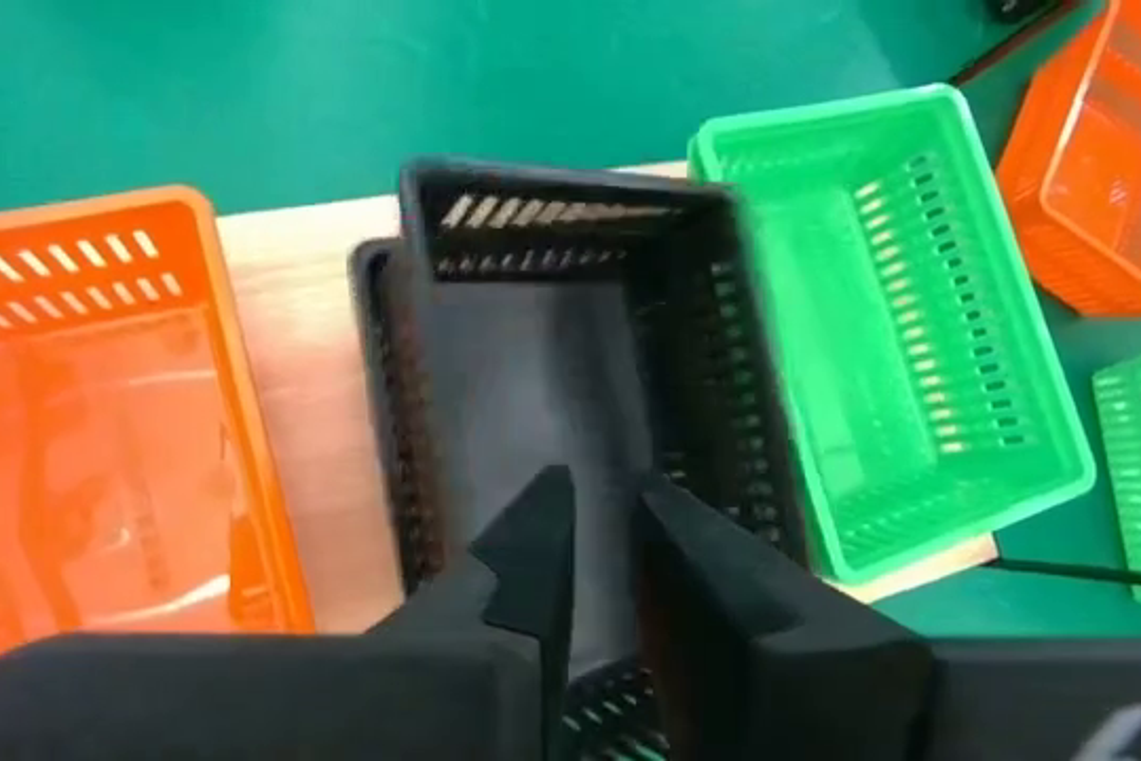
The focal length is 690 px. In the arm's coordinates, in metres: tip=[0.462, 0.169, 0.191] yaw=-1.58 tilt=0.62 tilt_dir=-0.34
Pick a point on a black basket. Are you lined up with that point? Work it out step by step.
Black basket: pixel (567, 402)
Going straight down, the gripper lands at: (468, 535)
Offset right in the picture ≈ 0.030 m
Offset up in the picture ≈ 0.047 m
Picture right, in the arm's axes = (cos(yaw), sin(yaw)) = (cos(-1.58), sin(-1.58)) = (-0.009, -1.000)
Picture up, in the arm's axes = (-sin(yaw), cos(yaw)) = (1.000, -0.009)
Move = offset right · picture right + offset up · picture up = 0.030 · (-0.009, -1.000) + 0.047 · (1.000, -0.009) = (0.047, -0.030) m
New position = tip + move = (0.462, 0.169) + (0.047, -0.030) = (0.509, 0.139) m
Length of the move = √(0.047² + (-0.030)²) = 0.056 m
Lined up (within 0.02 m)? 0.056 ≥ 0.02, so no
